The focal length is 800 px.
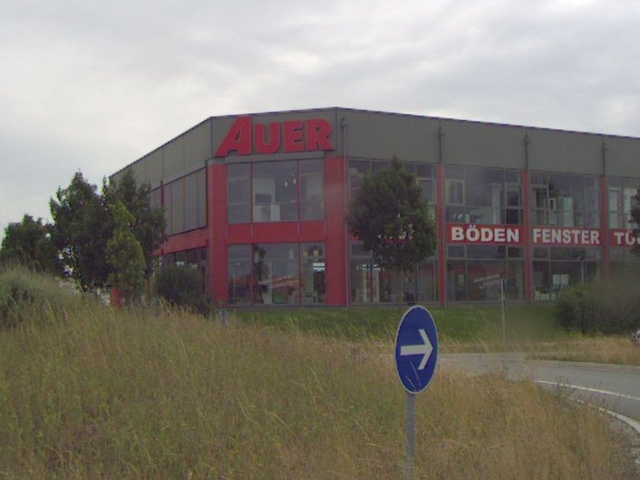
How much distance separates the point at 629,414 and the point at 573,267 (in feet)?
153

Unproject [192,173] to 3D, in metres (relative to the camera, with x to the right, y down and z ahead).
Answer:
(-7.78, -3.92, 48.01)

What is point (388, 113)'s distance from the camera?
154 feet

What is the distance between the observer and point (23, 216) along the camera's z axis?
5694 centimetres

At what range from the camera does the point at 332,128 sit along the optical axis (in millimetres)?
45166

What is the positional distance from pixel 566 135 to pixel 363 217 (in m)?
21.7

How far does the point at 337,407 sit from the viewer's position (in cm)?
785

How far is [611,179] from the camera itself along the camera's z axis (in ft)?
185

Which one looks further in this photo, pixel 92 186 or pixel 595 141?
pixel 595 141

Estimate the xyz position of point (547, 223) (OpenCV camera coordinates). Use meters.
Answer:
(14.34, -0.99, 52.72)

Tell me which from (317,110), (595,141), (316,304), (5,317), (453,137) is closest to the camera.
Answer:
(5,317)

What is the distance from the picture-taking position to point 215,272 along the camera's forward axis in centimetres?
4571

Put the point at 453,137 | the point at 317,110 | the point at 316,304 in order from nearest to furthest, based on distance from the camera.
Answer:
the point at 316,304 < the point at 317,110 < the point at 453,137

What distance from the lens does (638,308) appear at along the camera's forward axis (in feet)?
141

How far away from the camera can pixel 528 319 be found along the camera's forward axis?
138 feet

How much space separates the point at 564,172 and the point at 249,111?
1238 inches

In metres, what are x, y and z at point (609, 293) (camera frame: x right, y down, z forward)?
(14.77, 2.65, 42.72)

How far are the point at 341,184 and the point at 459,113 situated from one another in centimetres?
951

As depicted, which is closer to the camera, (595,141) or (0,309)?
(0,309)

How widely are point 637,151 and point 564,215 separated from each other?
7384mm

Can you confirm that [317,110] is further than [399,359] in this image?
Yes

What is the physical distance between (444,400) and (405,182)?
30008mm

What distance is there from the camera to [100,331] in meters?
10.2
